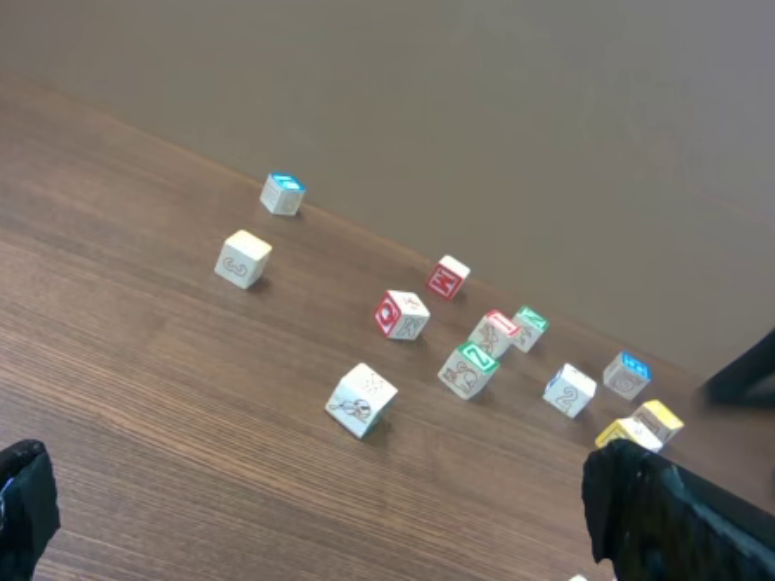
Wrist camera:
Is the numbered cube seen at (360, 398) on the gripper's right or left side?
Right.
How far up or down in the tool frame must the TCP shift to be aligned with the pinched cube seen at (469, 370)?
Down 187 millimeters.
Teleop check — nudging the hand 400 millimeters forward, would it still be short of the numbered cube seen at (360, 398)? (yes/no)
No.
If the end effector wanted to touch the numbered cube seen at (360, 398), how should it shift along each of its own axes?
Right 18 millimeters; down 150 millimeters; forward 204 millimeters.
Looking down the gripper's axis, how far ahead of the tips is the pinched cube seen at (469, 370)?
283 millimeters.
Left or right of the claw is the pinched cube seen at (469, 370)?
Right.
